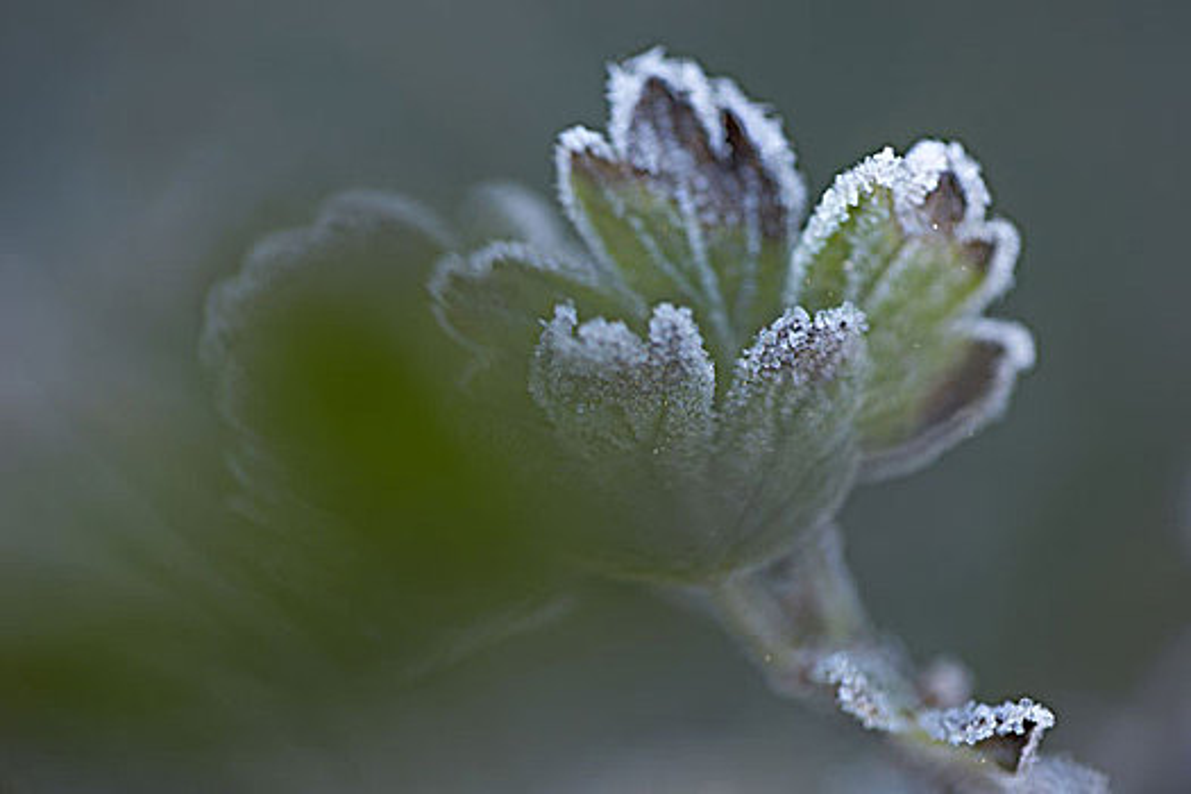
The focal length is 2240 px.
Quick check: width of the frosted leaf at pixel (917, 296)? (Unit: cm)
1.1 cm.
